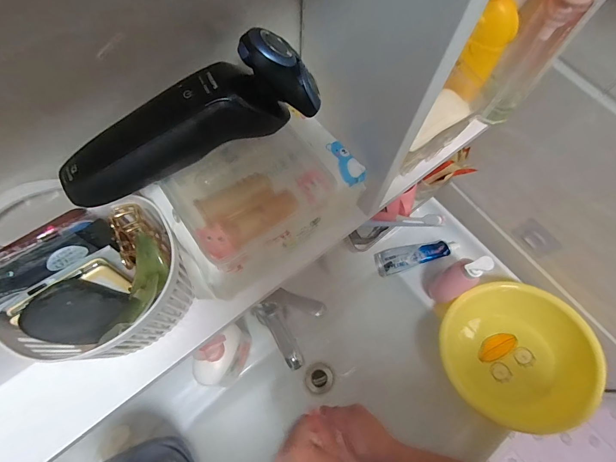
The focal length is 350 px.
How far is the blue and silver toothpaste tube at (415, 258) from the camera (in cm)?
70.0
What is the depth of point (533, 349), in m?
0.54
